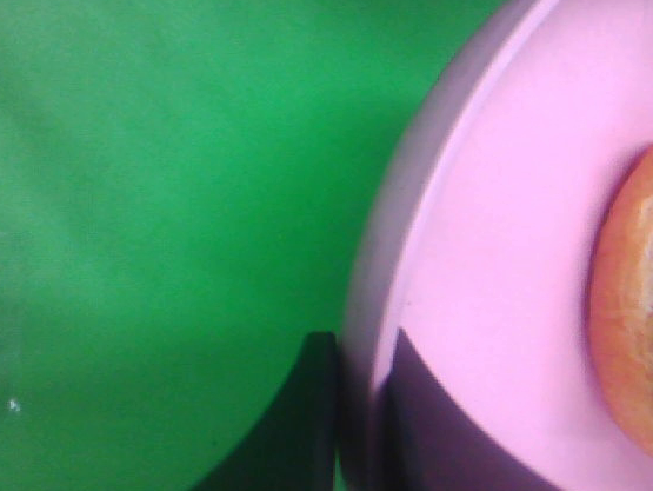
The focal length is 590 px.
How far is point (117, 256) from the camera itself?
19.9 cm

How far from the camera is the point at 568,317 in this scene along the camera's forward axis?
16.5 centimetres

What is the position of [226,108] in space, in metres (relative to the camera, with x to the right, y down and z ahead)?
(-0.036, -0.049, 0.212)

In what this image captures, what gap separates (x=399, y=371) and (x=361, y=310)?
12mm

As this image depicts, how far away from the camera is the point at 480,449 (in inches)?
3.09

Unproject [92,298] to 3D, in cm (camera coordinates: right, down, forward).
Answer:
(-7.6, 1.7, 19.7)

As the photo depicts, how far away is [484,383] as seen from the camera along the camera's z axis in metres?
0.149

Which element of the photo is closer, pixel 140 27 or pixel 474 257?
pixel 474 257

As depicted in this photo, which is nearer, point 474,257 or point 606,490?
point 474,257

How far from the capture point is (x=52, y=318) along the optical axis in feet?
0.627

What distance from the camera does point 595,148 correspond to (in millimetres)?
158

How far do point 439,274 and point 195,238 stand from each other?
0.108m

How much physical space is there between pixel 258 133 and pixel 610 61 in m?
0.123

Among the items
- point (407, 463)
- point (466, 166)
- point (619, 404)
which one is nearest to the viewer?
point (407, 463)

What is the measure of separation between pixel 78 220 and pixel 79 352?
4.3cm

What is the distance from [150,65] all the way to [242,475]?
0.162 meters

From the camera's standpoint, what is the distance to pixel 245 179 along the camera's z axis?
8.76 inches

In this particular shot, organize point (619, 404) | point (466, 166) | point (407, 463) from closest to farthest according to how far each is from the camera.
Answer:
point (407, 463), point (466, 166), point (619, 404)

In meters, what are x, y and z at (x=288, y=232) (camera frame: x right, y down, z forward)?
(-0.015, -0.005, 0.236)

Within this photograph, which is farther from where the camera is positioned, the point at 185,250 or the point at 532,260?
the point at 185,250

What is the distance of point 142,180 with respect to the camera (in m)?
0.202

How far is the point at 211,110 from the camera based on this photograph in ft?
0.686

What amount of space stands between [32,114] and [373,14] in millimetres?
140
